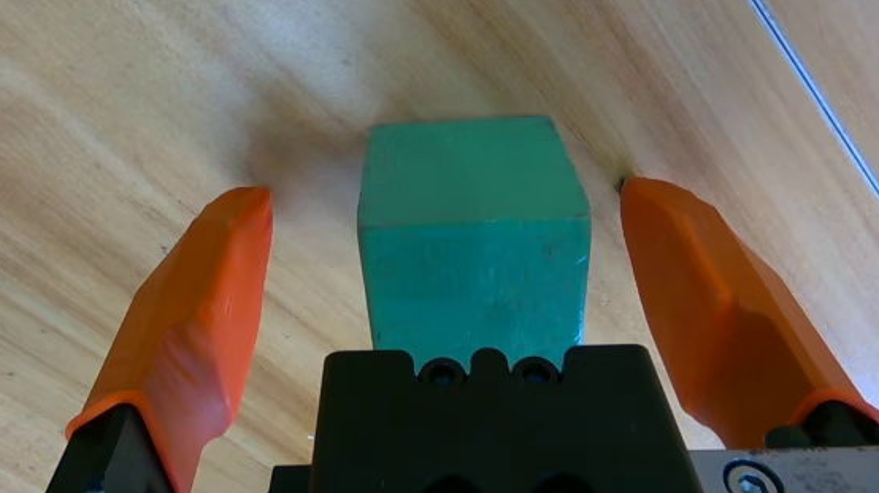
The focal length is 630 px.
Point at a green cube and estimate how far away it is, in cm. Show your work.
Location: (475, 221)
Opposite edges: (361, 247), (590, 236)
Span in pixels = sqrt((590 - 361)^2 + (247 - 236)^2) = 229 px
Physical span: about 3.8 cm
Depth = focal length * physical span / span in pixels = 630 * 3.8 / 229 = 10.5 cm
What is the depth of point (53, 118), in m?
0.141
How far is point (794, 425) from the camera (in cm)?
8.4
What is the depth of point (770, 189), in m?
0.147
